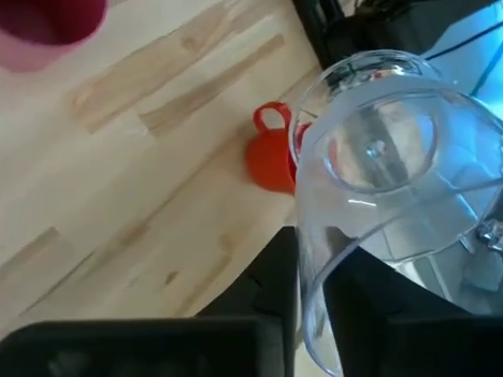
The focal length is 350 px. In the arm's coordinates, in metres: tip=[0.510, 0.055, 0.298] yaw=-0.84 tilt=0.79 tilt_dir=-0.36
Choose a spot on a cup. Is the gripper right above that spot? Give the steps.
Cup: pixel (28, 24)
Going straight down, the gripper lands at: (84, 196)
Gap right in the picture ≈ -0.043 m
Gap up in the picture ≈ 0.148 m
Picture right, in the arm's axes = (cos(yaw), sin(yaw)) = (cos(-0.84), sin(-0.84)) = (0.667, -0.745)
Picture up, in the arm's axes = (-sin(yaw), cos(yaw)) = (0.745, 0.667)
Move = gap right × picture right + gap up × picture up = -0.043 × (0.667, -0.745) + 0.148 × (0.745, 0.667) = (0.082, 0.131) m
Goal = tip + move = (0.510, 0.055) + (0.082, 0.131) = (0.592, 0.186) m
Distance to move = √(0.082² + 0.131²) = 0.155 m
Lined up (within 0.02 m)? 0.155 ≥ 0.02, so no
